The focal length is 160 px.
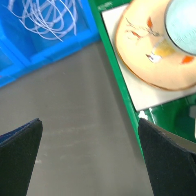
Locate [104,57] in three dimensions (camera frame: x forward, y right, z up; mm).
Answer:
(346, 14, 86)

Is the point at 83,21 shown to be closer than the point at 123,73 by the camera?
No

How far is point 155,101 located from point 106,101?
0.322ft

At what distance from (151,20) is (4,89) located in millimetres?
352

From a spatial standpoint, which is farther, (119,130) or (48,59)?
(119,130)

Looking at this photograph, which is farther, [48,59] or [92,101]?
[92,101]

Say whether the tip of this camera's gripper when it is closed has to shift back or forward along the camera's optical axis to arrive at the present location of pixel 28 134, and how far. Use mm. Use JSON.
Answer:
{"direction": "back", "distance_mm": 36}

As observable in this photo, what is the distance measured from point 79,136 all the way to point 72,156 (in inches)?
1.83

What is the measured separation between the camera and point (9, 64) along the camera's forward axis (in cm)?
36.3

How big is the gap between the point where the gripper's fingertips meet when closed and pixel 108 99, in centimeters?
19.6

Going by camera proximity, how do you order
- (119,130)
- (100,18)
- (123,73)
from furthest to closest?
(119,130), (123,73), (100,18)

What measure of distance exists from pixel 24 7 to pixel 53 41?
10.8cm

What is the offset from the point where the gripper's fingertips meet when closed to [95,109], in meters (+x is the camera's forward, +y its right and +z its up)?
(0.195, 0.003, -0.003)

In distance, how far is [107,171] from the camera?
0.336 metres

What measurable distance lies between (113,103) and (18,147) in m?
0.257

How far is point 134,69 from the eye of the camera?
0.996ft

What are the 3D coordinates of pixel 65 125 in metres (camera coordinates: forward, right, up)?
(0.349, -0.071, -0.060)

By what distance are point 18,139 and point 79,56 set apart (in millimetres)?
278

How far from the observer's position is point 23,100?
361 millimetres

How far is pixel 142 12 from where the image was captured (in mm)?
313

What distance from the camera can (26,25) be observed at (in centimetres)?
36.0

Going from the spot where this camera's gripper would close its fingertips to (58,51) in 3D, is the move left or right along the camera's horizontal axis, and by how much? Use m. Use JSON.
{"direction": "left", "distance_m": 0.067}

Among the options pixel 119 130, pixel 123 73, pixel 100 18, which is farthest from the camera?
pixel 119 130

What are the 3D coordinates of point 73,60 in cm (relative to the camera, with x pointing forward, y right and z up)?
(35.2, -5.3, 8.3)

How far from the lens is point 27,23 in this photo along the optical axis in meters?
0.360

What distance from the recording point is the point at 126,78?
0.313 meters

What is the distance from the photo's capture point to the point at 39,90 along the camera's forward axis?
35.8 centimetres
